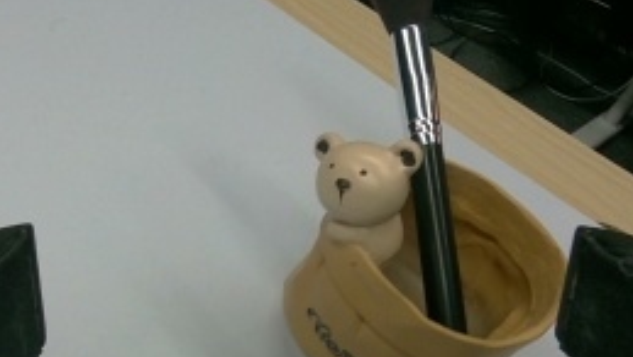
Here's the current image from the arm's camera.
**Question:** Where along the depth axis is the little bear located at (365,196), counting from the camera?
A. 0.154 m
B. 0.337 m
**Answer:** A

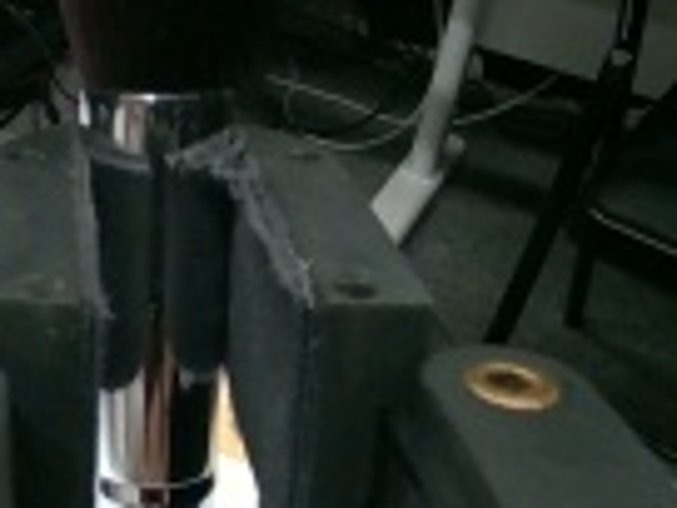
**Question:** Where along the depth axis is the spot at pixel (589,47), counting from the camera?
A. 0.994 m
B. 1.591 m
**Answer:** B

